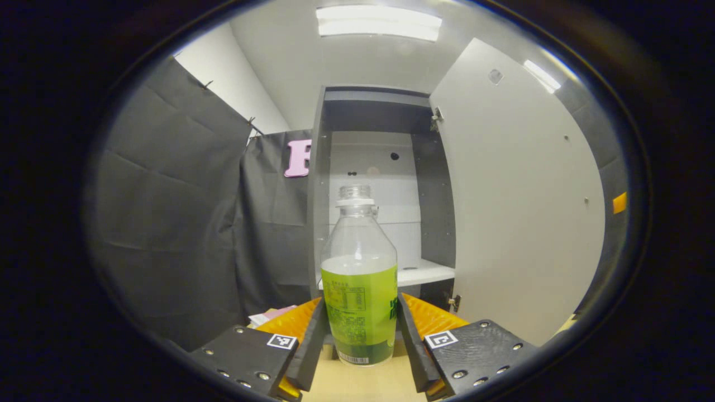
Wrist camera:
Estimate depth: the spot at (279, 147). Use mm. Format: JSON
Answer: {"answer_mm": 1208}
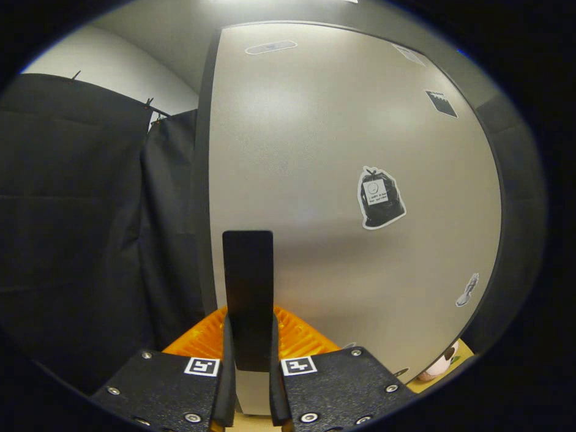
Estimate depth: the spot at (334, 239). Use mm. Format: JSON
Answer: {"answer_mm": 145}
